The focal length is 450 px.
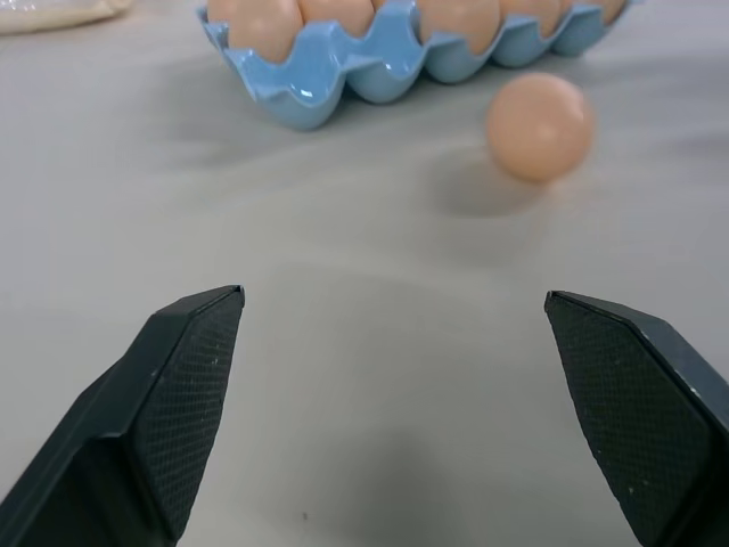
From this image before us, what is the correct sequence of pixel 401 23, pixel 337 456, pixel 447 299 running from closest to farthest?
pixel 337 456 → pixel 447 299 → pixel 401 23

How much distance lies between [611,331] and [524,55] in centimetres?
22.8

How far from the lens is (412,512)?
0.339 ft

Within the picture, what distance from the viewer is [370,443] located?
4.53 inches

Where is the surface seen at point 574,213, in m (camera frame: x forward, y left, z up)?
(0.181, -0.085, 0.025)

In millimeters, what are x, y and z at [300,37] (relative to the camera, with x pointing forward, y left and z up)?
(224, 31, 120)

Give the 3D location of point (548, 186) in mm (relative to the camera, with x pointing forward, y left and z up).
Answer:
(193, -80, 39)

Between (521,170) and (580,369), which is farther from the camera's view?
(521,170)

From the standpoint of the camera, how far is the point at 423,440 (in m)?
0.12

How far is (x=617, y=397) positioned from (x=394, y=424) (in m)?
0.06

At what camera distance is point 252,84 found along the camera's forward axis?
219 mm

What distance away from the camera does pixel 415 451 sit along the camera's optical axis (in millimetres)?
113

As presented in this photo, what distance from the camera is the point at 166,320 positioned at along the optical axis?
2.94 inches

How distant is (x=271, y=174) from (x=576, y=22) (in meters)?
0.20

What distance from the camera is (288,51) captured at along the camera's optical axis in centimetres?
23.1

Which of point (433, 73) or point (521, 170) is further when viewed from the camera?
point (433, 73)

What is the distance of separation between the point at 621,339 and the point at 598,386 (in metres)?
0.01

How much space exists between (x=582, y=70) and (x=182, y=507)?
30.0cm

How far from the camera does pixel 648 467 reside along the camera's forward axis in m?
0.07

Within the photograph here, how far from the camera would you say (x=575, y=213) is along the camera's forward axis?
18.1 centimetres

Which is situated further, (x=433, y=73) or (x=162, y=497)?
(x=433, y=73)

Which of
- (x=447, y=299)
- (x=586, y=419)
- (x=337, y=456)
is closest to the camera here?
(x=586, y=419)

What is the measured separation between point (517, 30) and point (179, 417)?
0.830 feet
